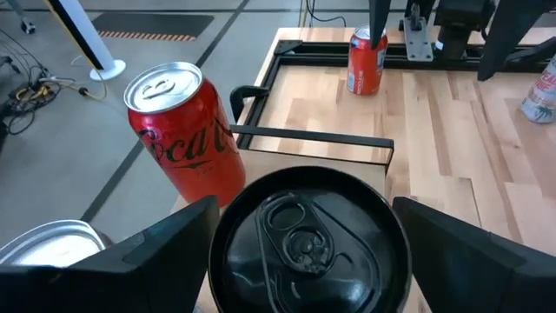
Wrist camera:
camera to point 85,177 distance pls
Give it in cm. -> Approximately 162.8 centimeters.
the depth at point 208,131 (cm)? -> About 19.7 centimeters from the camera.
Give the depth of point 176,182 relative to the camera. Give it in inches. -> Depth: 8.9 inches.
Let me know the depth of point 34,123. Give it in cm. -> 201.5 centimeters.
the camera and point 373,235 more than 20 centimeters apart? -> no
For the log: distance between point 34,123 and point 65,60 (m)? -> They're about 0.852 meters apart.
